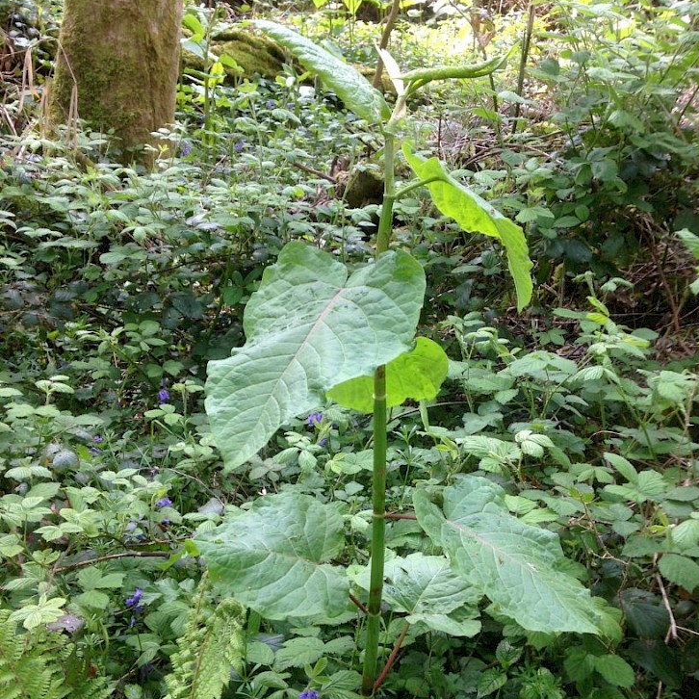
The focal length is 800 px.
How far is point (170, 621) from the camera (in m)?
1.336
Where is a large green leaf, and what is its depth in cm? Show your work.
Pixel: (308, 341)
Endpoints: (212, 427), (406, 254)
Apparent size = sqrt((406 - 212)**2 + (427 - 254)**2) = 260 px
Physical size ~ 27.4 cm
Distance = focal length * physical size / apparent size = 800 * 27.4 / 260 = 84.3 cm
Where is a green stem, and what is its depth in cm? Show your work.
Pixel: (379, 458)
Endpoints: (371, 693), (387, 130)
Apparent size = sqrt((387 - 371)**2 + (693 - 130)**2) = 563 px
Physical size ~ 76.7 cm
Distance = focal length * physical size / apparent size = 800 * 76.7 / 563 = 109.0 cm
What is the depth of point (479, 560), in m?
1.011
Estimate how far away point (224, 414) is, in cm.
79.4
